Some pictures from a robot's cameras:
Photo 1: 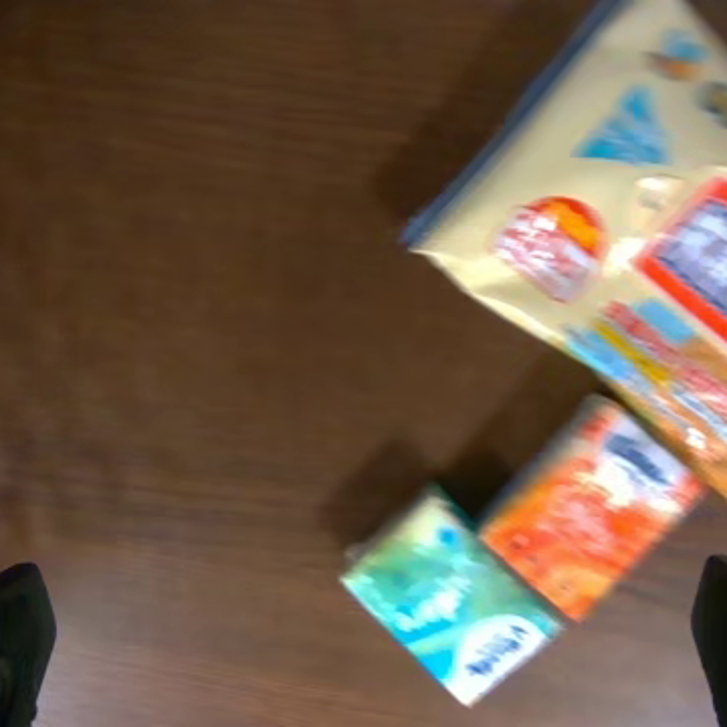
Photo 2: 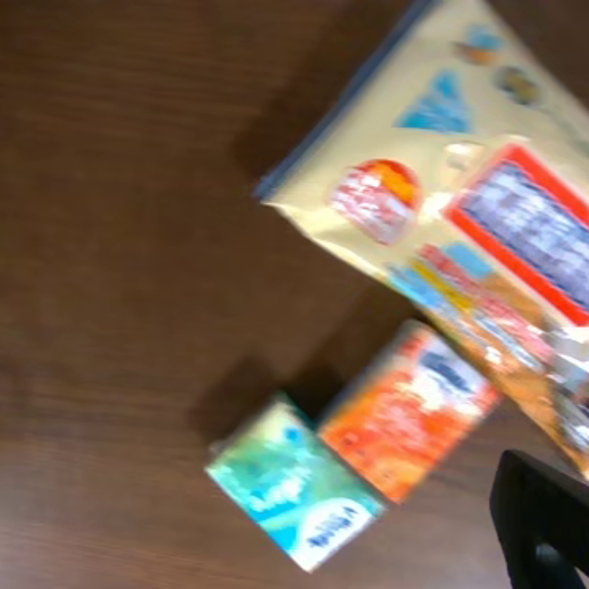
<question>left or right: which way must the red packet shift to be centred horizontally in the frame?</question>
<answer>Left</answer>
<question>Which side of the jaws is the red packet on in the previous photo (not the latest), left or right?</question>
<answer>Right</answer>
